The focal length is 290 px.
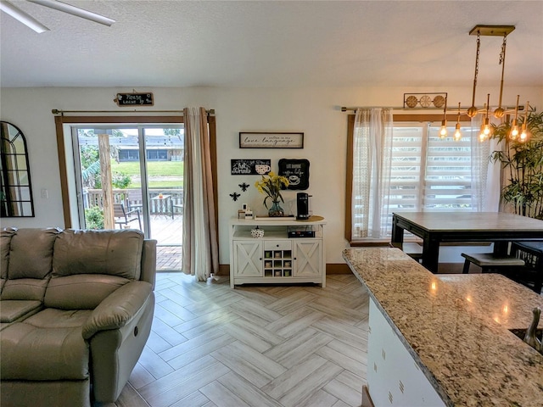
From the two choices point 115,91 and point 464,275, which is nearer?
point 464,275

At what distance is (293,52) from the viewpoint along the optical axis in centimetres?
268

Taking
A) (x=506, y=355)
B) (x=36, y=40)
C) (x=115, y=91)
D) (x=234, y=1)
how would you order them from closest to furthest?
(x=506, y=355)
(x=234, y=1)
(x=36, y=40)
(x=115, y=91)

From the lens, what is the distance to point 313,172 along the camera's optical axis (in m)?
3.78

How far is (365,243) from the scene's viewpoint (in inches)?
151

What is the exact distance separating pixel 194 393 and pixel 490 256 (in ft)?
9.55

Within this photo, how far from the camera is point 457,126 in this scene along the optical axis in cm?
255

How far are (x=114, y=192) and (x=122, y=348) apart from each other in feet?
8.86

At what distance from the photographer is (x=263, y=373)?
82.4 inches

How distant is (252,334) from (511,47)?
3.41 m

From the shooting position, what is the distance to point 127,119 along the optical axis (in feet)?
12.1

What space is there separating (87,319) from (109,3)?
79.6 inches

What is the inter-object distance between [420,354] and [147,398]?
5.97ft

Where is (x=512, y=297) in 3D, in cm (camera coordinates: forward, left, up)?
(133, -109, -42)

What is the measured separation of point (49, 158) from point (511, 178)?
19.3 ft

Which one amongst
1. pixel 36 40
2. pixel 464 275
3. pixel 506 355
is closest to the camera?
pixel 506 355

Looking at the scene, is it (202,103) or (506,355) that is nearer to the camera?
(506,355)

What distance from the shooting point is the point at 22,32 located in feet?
7.70

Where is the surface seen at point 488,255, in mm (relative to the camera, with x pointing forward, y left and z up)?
(2928, -2154, -518)

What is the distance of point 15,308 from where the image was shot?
198 cm

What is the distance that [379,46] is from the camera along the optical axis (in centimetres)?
254

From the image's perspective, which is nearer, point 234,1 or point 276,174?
point 234,1

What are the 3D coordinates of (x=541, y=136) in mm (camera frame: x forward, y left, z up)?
(3635, -3334, 832)
